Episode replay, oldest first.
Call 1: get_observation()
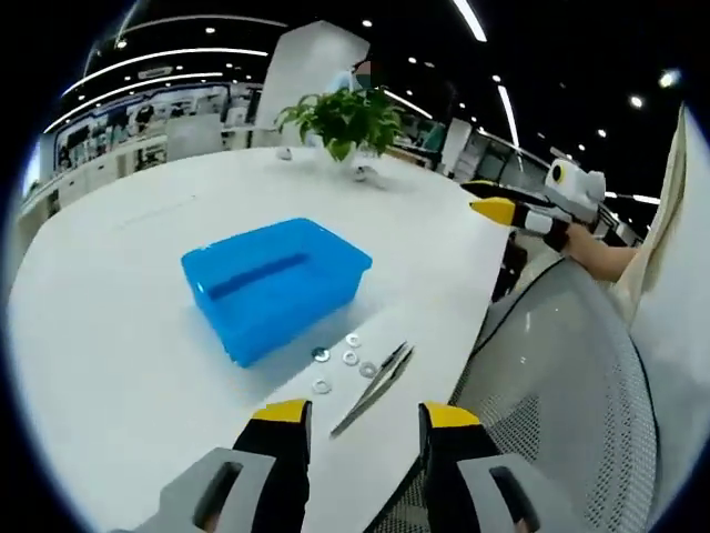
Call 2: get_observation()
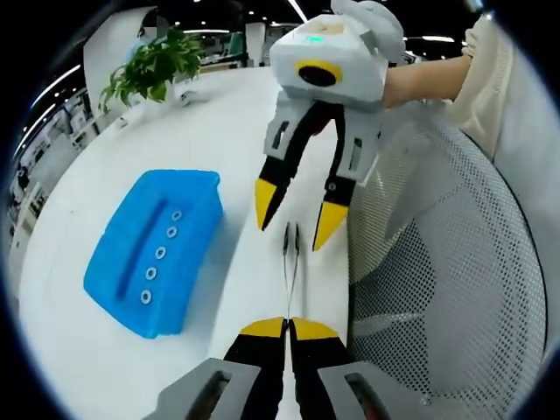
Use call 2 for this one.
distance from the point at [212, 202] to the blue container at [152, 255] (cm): 9.8
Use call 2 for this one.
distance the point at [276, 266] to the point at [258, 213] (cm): 5.5
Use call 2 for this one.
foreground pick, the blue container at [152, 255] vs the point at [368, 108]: point at [368, 108]
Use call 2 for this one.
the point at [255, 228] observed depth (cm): 20.4
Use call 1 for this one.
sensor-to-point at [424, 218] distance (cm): 58.3
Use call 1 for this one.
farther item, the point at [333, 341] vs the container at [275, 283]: container at [275, 283]
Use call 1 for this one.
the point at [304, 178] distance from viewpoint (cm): 61.5
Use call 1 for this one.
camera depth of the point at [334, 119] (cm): 54.5
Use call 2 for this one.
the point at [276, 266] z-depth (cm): 18.0
